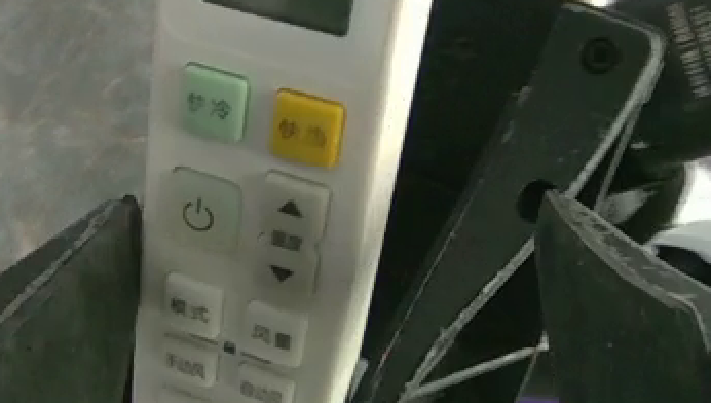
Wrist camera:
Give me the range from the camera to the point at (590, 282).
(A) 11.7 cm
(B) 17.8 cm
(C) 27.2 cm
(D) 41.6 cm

A

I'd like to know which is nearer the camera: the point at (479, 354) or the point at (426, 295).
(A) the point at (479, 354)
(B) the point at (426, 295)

B

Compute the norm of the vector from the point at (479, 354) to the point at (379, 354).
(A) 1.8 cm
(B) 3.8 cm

B

